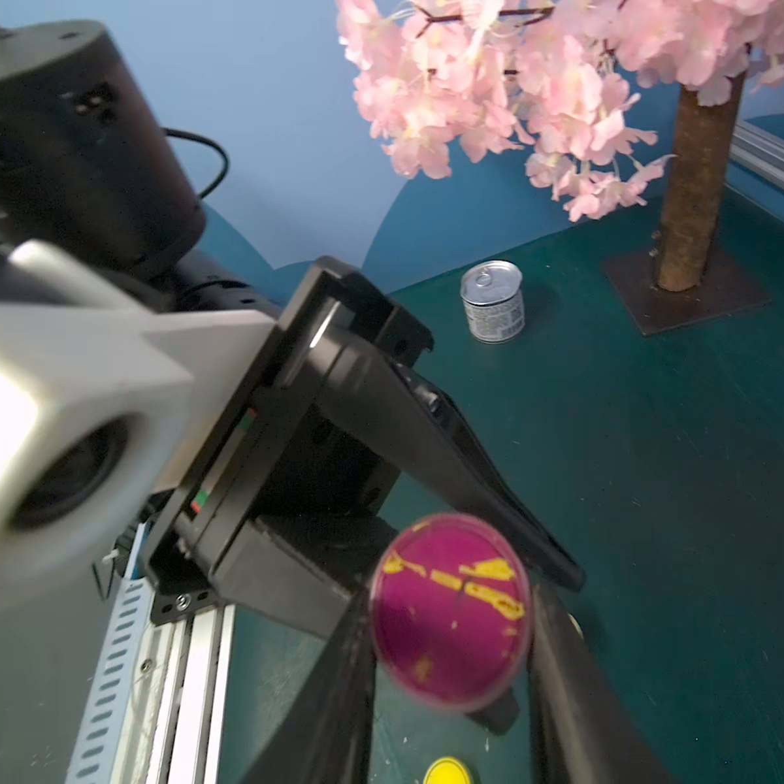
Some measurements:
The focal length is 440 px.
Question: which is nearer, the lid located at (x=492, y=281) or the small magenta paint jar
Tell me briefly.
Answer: It looks like the small magenta paint jar is nearer.

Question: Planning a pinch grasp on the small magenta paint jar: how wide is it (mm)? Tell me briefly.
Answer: roughly 30mm

